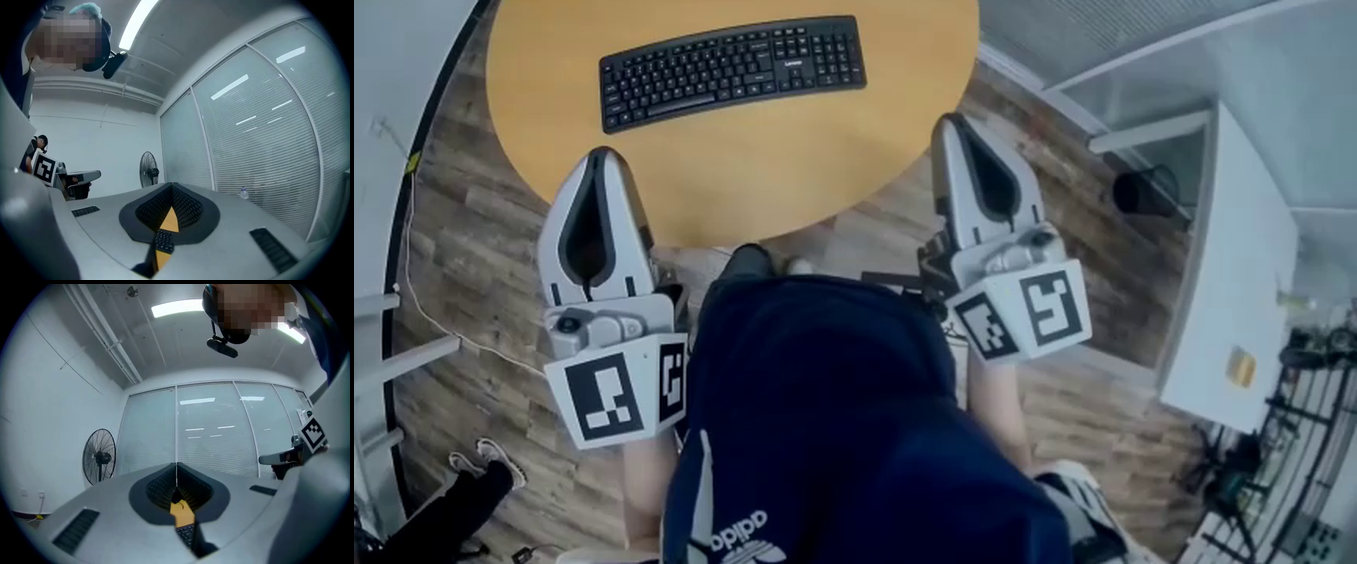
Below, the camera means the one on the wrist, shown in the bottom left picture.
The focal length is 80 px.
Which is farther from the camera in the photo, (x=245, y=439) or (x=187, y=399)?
(x=187, y=399)

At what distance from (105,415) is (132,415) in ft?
1.527

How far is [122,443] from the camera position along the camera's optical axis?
3.920ft

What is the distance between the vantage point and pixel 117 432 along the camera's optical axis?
4.219 ft

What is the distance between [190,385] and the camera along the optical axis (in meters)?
1.352

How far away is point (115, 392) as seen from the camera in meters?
1.351

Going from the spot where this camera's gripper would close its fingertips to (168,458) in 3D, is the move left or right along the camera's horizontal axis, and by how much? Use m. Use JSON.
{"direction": "left", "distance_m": 0.102}

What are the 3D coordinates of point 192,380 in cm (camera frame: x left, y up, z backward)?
(-30.5, 77.9, -135.0)

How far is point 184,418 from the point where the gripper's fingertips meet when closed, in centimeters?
107.1

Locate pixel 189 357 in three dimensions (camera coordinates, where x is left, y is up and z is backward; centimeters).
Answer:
(-31.4, 149.6, -155.6)

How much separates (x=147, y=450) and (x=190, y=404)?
2.983 ft

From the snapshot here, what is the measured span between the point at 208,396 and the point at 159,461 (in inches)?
47.20

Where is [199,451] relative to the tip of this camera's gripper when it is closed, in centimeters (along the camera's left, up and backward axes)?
(-29.2, -29.2, -85.9)

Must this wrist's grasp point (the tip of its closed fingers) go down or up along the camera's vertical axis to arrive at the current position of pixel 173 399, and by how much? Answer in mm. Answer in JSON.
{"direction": "up", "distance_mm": 457}

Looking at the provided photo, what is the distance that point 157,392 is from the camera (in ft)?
4.702

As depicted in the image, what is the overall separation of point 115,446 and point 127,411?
2.130ft

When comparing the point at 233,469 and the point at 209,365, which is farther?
the point at 209,365

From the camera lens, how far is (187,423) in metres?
1.131

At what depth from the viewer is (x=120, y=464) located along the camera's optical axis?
42.14 inches

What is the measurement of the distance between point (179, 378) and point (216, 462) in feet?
4.838

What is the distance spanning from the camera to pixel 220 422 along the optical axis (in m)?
1.049

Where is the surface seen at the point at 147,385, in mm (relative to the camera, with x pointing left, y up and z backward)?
(543, 756, -1495)

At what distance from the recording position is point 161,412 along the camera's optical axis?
4.157 feet

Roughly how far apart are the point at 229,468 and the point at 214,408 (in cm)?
84.3

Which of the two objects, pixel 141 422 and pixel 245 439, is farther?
pixel 141 422
